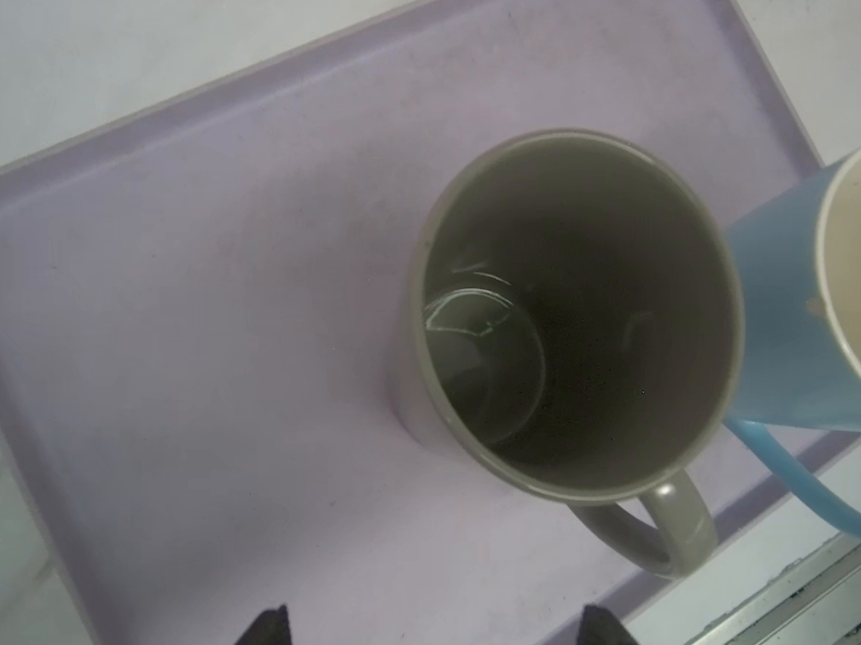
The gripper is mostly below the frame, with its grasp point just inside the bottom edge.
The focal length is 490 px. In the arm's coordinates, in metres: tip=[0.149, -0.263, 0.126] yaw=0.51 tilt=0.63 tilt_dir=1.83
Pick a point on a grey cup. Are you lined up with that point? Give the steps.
Grey cup: at (533, 353)
Where the gripper would land if it went straight down: (389, 531)
Error right in the image: about 0.064 m
Error up in the image: about 0.071 m
Image right, in the arm's axes = (cos(yaw), sin(yaw)) = (cos(0.51), sin(0.51)) = (0.873, 0.488)
Image up, in the arm's axes = (-sin(yaw), cos(yaw)) = (-0.488, 0.873)
Move = error right * image right + error up * image up = 0.064 * (0.873, 0.488) + 0.071 * (-0.488, 0.873) = (0.021, 0.093) m
Goal = tip + move = (0.149, -0.263) + (0.021, 0.093) = (0.170, -0.170) m
Length of the move = sqrt(0.021^2 + 0.093^2) = 0.095 m
Lined up (within 0.02 m)? 0.095 >= 0.02, so no
